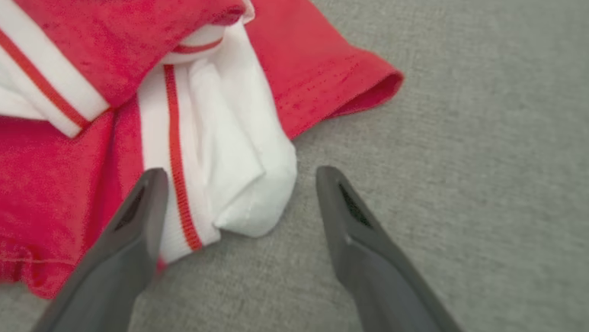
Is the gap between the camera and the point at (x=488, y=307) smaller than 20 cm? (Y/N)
Y.
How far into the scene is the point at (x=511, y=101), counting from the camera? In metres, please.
Looks like 0.144 m.
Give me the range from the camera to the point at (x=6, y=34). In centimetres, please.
I'd estimate 9.3 cm.
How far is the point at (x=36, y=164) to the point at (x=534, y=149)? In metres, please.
Straight line: 0.156 m.
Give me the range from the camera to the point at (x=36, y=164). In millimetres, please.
101 mm.
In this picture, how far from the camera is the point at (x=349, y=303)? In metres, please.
0.099 m.
